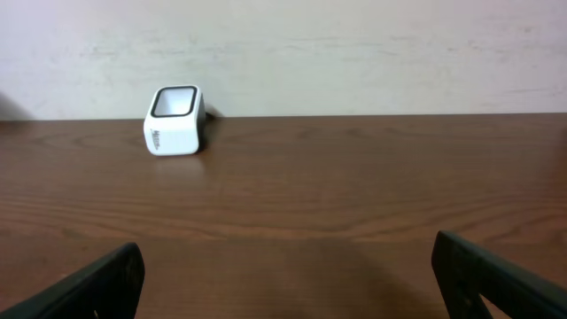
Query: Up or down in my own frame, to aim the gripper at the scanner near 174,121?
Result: For pointing at the scanner near 174,121, the required vertical shift in the tool frame is down.
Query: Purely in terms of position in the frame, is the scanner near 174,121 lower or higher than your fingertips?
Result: In the frame, the scanner near 174,121 appears higher than the fingertips.
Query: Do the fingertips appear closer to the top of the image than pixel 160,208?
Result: No.
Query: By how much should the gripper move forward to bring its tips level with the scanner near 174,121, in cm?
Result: Ignoring sideways offset, the scanner near 174,121 is ahead of the fingertips along the tool axis by 37.5 centimeters.
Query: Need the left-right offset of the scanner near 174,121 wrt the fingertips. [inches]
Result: Measured left/right from the fingertips, the scanner near 174,121 sits 6.9 inches to the left.
